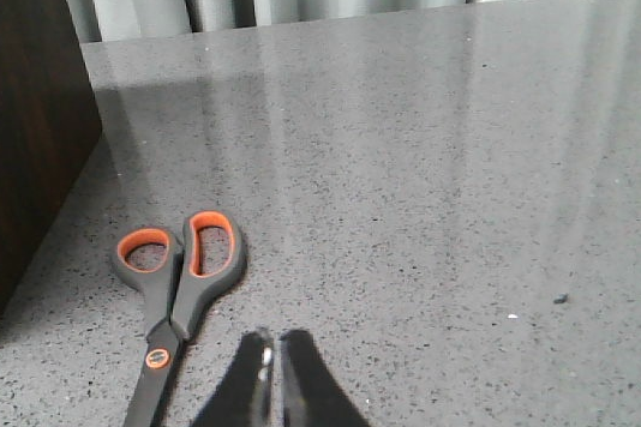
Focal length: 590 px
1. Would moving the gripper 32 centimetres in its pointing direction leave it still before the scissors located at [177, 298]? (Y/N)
N
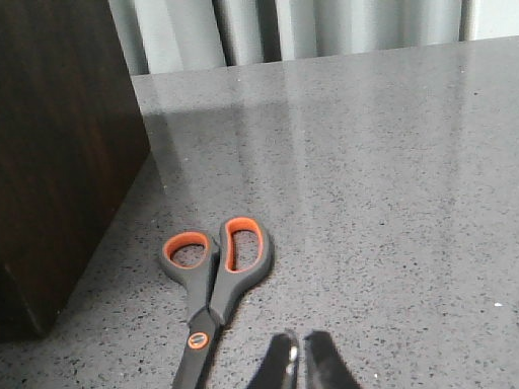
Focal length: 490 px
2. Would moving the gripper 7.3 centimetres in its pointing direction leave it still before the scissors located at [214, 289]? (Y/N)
Y
